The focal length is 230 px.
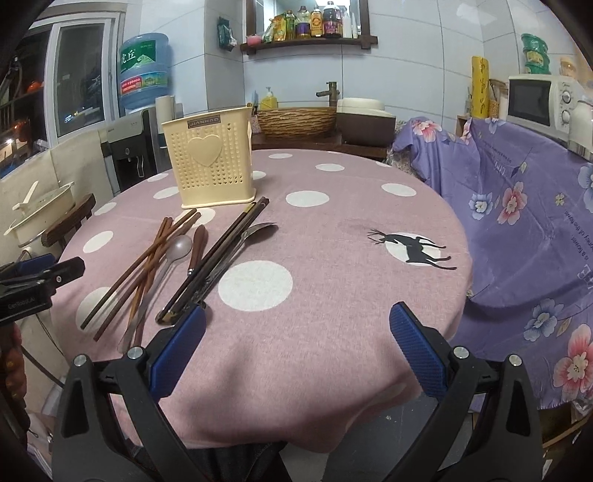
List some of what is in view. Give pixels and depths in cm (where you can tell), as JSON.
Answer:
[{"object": "microwave", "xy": [534, 104]}, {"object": "purple floral cloth", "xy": [519, 223]}, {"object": "grey metal spoon", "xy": [178, 248], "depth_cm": 24.5}, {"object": "wicker basket", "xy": [297, 119], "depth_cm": 82.9}, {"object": "cream perforated utensil holder", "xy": [209, 163], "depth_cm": 32.5}]

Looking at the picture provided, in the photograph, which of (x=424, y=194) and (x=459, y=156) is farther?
(x=459, y=156)

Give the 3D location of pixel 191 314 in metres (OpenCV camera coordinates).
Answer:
(-0.048, 0.034, 0.092)

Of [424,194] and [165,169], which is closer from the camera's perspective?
[424,194]

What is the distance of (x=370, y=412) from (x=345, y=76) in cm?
137.1

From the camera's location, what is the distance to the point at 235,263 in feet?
0.78

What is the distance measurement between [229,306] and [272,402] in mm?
94

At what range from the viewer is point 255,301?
0.630ft

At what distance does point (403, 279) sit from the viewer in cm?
20.7

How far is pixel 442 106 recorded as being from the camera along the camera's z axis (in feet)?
3.09

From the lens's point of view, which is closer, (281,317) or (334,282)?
(281,317)

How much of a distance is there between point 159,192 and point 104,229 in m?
0.17

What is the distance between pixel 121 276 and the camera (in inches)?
8.48

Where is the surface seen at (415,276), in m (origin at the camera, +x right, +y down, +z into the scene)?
(0.121, 0.037, 0.208)

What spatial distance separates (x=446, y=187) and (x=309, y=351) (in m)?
0.81

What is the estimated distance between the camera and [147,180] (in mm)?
556

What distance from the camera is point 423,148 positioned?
27.19 inches

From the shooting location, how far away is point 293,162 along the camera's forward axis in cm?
57.9
